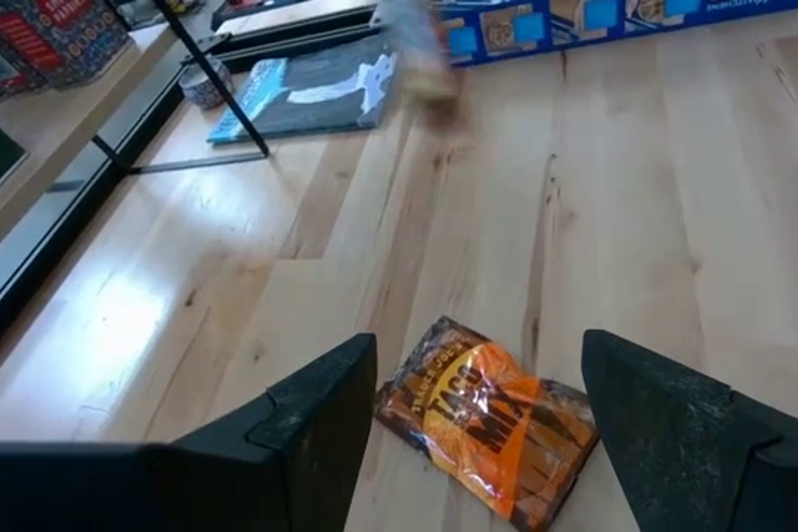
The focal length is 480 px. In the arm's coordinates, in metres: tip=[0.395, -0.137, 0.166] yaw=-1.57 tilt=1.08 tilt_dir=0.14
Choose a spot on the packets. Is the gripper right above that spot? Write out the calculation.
Packets: at (494, 421)
Spot straight below the gripper: (539, 528)
Error right in the picture ≈ -0.015 m
Error up in the picture ≈ 0.048 m
Picture right, in the arm's axes = (cos(yaw), sin(yaw)) = (cos(-1.57), sin(-1.57)) = (0.001, -1.000)
Picture up, in the arm's axes = (-sin(yaw), cos(yaw)) = (1.000, 0.001)
Move = error right × picture right + error up × picture up = -0.015 × (0.001, -1.000) + 0.048 × (1.000, 0.001) = (0.048, 0.015) m
New position = tip + move = (0.395, -0.137) + (0.048, 0.015) = (0.443, -0.122) m
Length of the move = √(0.048² + 0.015²) = 0.050 m
Lined up (within 0.02 m)? 0.050 ≥ 0.02, so no
